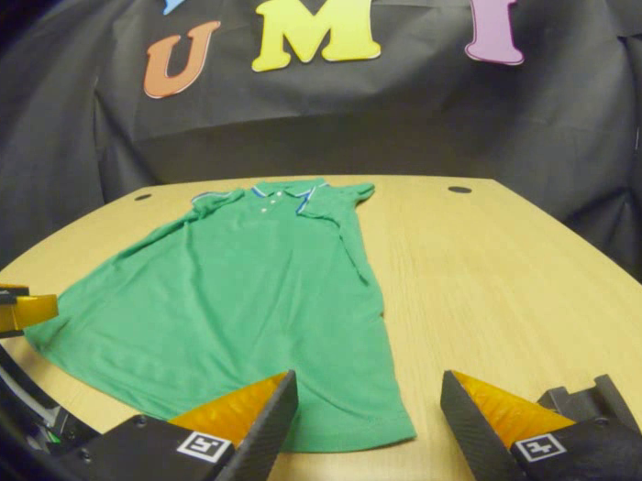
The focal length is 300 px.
**Distance from camera: which is greater, the spot at <395, 196> or the spot at <306, 388>?**
The spot at <395, 196>

**Estimate the distance between the camera and the spot at <154, 389>. I need it in millimeters.**
Roughly 161 millimeters

**So how far away from us is the spot at <550, 278> in this picture in millimeters?**
Roughly 249 millimeters

**Checking: how far is the spot at <258, 251> from the spot at <149, 364> in millimeters?**
Roughly 210 millimeters

**Of the spot at <258, 251> and the spot at <531, 87>, which is a longer way from the camera?**
The spot at <531, 87>

**Let me check the distance from the spot at <306, 388> to the spot at <550, 278>. I need it in millimeters.**
Roughly 282 millimeters

